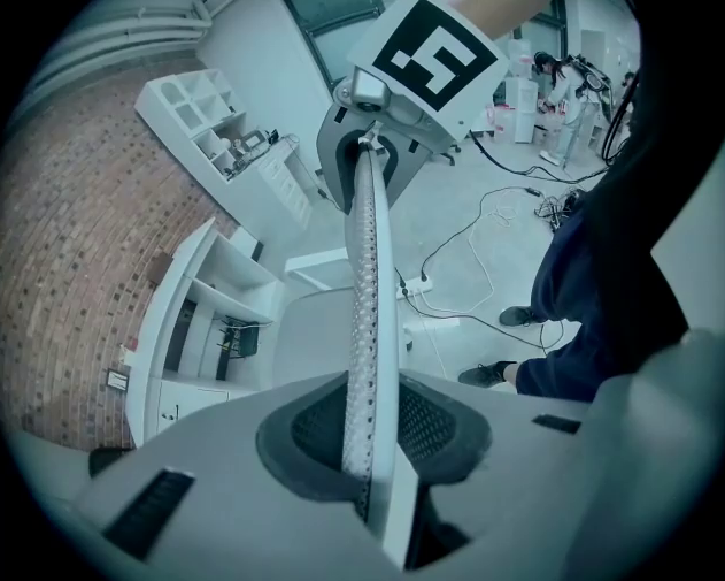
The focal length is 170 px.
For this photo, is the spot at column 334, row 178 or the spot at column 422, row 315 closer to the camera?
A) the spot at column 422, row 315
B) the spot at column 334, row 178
B

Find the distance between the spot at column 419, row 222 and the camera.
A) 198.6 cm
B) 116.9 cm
B

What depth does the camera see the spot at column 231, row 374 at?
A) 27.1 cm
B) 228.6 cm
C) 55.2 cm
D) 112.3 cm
D

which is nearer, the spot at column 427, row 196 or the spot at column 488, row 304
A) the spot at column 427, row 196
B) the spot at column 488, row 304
B

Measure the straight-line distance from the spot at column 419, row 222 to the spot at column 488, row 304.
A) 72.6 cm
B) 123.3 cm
A

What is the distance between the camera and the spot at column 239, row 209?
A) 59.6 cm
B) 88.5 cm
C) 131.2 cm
C

